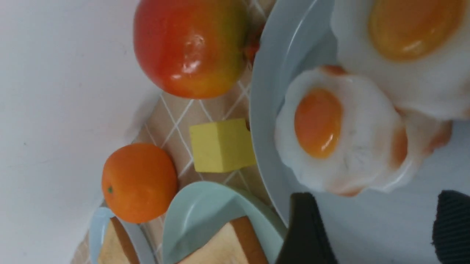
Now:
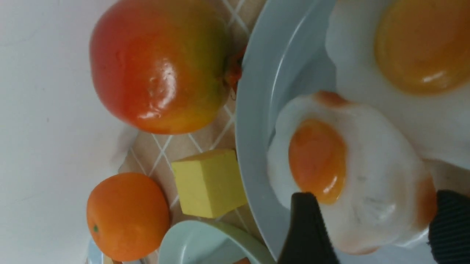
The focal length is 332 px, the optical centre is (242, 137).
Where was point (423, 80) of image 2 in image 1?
[403, 49]
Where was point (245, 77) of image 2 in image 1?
[262, 52]
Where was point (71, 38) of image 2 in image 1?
[114, 11]
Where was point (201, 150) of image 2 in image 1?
[214, 121]
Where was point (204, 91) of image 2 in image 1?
[227, 60]
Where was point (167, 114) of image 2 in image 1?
[196, 75]
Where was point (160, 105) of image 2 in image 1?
[192, 66]
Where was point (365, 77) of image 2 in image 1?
[361, 48]
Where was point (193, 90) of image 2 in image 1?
[219, 58]
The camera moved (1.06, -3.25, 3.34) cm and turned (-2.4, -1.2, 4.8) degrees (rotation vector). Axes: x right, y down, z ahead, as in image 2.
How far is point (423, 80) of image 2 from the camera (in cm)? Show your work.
Match in image 1: (403, 49)
Lens distortion: small
Corrected for the turn = (403, 49) rotated by (2.4, 1.2, -4.8) degrees = (405, 19)
Parallax in y = 19 - 80 = -61 px
Pixels from centre = 19 - 137 = -118 px
Depth = (focal length * move down - pixels from centre * move ahead) / parallax = (332 * (-3.25) - (-118) * 3.34) / (-61) = (-1079 - (-394.12)) / (-61) = -684.88 / (-61) = 11.2 cm
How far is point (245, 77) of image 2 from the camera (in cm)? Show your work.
Match in image 1: (262, 52)
Lens distortion: small
Corrected for the turn = (262, 52) rotated by (2.4, 1.2, -4.8) degrees = (261, 35)
Parallax in y = 35 - 77 = -42 px
Pixels from centre = 35 - 137 = -102 px
Depth = (focal length * move down - pixels from centre * move ahead) / parallax = (332 * (-3.25) - (-102) * 3.34) / (-42) = (-1079 - (-340.68)) / (-42) = -738.32 / (-42) = 17.6 cm
